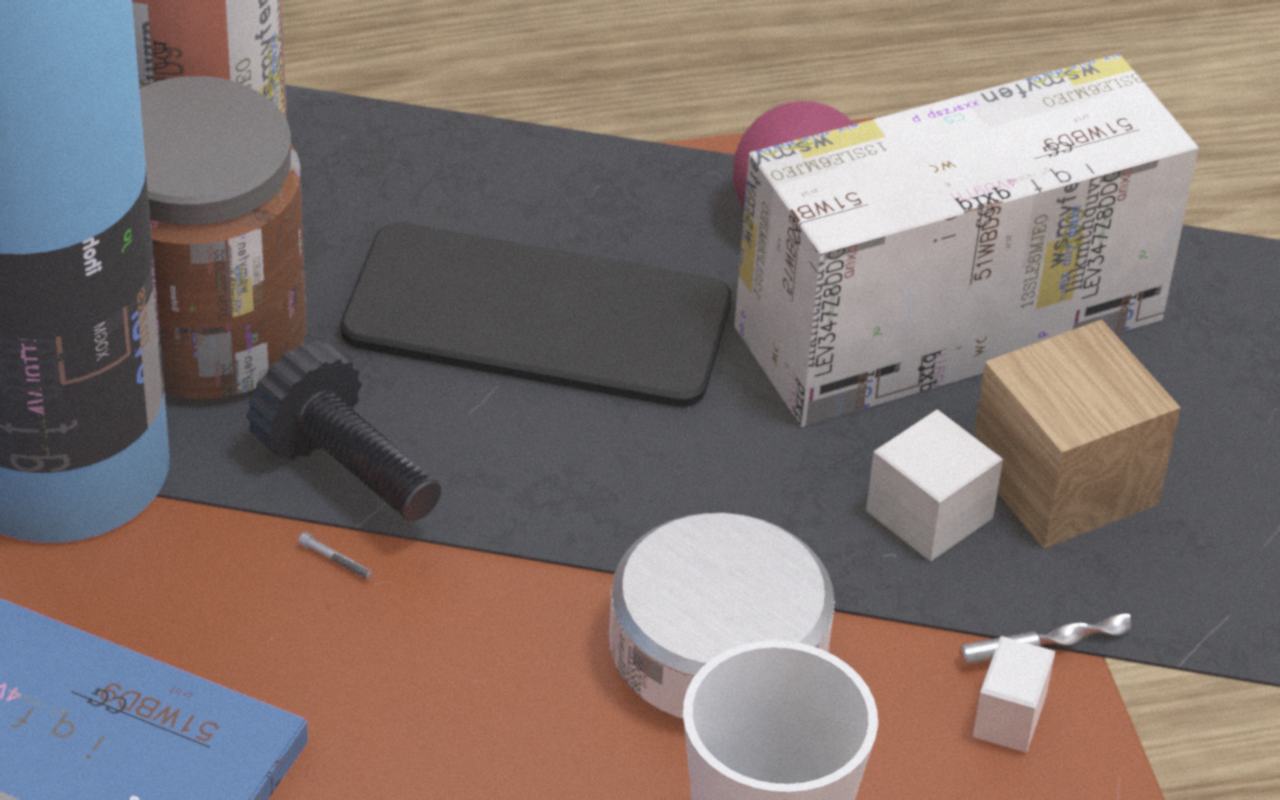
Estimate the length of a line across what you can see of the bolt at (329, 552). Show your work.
Real size ≈ 3.4 cm
Edges: (299, 537), (371, 573)
Size in the image = √((371 − 299)² + (573 − 537)²) = 80 px
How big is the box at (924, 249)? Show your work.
Real size ≈ 19.4 cm
Edges: (737, 300), (1191, 178)
Size in the image = √((1191 − 737)² + (300 − 178)²) = 470 px
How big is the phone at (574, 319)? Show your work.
Real size ≈ 15.7 cm
Edges: (357, 280), (718, 346)
Size in the image = √((718 − 357)² + (346 − 280)²) = 367 px
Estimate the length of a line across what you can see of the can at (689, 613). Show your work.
Real size ≈ 8.7 cm
Edges: (611, 650), (816, 555)
Size in the image = √((816 − 611)² + (650 − 555)²) = 226 px
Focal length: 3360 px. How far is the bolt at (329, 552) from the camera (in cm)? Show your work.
Depth = focal length × real size / size in the image = 3360 × 3.4 / 80 = 142.8 cm
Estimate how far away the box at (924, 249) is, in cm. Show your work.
Depth = focal length × real size / size in the image = 3360 × 19.4 / 470 = 138.7 cm
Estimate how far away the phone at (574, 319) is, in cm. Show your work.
Depth = focal length × real size / size in the image = 3360 × 15.7 / 367 = 143.7 cm
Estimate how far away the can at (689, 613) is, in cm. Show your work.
Depth = focal length × real size / size in the image = 3360 × 8.7 / 226 = 129.3 cm
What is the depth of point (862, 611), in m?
1.321
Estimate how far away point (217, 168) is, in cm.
132.1
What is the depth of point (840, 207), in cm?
134.0
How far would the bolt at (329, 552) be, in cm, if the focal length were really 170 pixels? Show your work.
Depth = focal length × real size / size in the image = 170 × 3.4 / 80 = 7.2 cm
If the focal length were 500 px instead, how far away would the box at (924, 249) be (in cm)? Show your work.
Depth = focal length × real size / size in the image = 500 × 19.4 / 470 = 20.6 cm
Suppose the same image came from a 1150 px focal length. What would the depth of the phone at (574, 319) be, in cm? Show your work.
Depth = focal length × real size / size in the image = 1150 × 15.7 / 367 = 49.2 cm
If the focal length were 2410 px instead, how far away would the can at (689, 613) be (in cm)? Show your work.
Depth = focal length × real size / size in the image = 2410 × 8.7 / 226 = 92.8 cm
